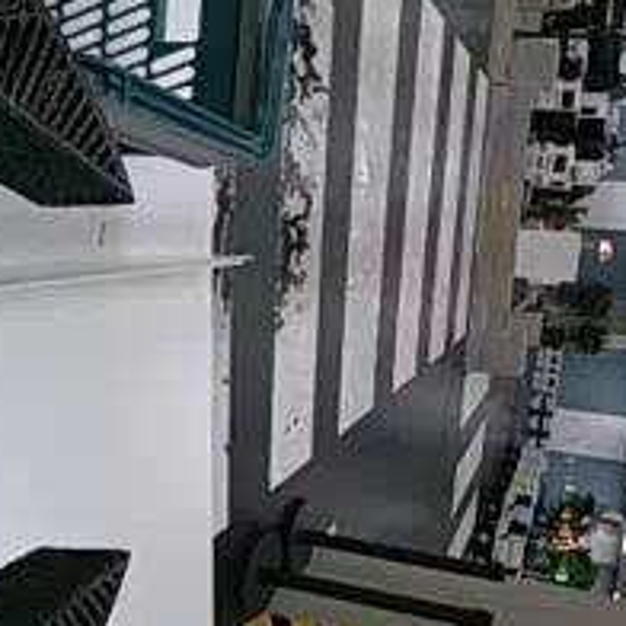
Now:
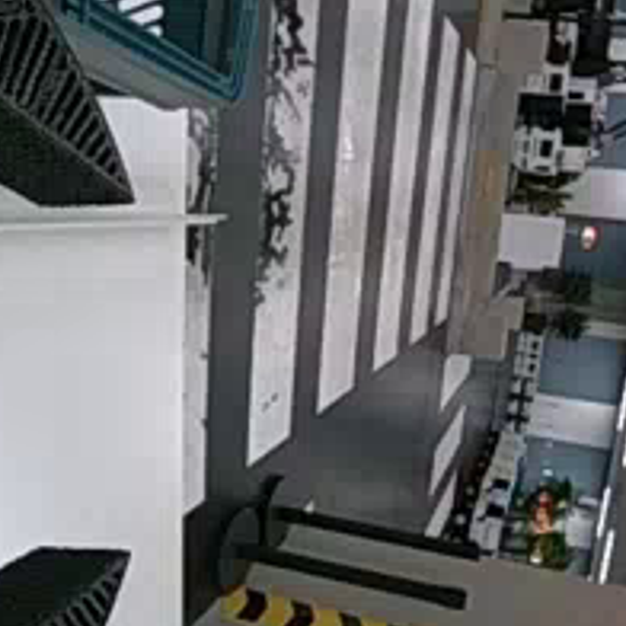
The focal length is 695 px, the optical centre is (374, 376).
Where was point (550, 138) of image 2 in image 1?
[564, 154]
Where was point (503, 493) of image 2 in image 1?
[525, 510]
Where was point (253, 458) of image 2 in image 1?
[276, 482]
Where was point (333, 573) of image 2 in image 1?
[358, 596]
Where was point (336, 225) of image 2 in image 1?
[353, 248]
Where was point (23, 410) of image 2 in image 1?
[57, 459]
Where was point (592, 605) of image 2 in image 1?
[619, 625]
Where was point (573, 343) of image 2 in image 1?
[592, 357]
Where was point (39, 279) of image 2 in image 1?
[72, 329]
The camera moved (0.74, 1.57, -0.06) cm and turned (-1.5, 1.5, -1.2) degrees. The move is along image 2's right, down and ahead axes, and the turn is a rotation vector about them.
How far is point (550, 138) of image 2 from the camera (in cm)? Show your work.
Same point in image 1: (564, 154)
Lens distortion: small
With the camera's turn undone = (564, 154) rotated by (1.5, -1.5, 1.2) degrees = (551, 139)
Parallax in x = 551 - 550 = 1 px, too small to triangulate
Depth ≈ 844.1 cm
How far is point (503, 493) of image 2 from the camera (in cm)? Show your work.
Same point in image 1: (525, 510)
Lens distortion: small
With the camera's turn undone = (525, 510) rotated by (1.5, -1.5, 1.2) degrees = (503, 493)
Parallax in x = 503 - 503 = 0 px, too small to triangulate
Depth ≈ 1022.2 cm
